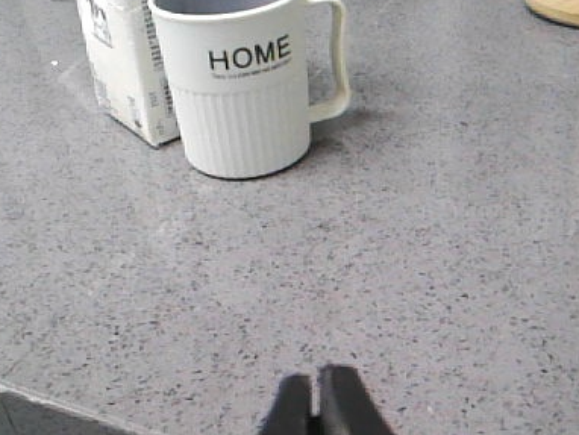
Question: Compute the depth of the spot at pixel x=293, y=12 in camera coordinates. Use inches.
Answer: The spot at pixel x=293, y=12 sits about 15.1 in away.

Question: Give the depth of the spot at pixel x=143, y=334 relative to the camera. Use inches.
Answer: Estimated at 12.9 in.

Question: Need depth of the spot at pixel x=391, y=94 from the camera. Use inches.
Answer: Estimated at 19.8 in.

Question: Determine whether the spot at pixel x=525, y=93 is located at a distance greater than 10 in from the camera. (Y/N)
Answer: Y

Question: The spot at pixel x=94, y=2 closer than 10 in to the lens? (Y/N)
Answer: N

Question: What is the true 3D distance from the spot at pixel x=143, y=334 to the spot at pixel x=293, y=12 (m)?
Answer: Around 0.178 m.

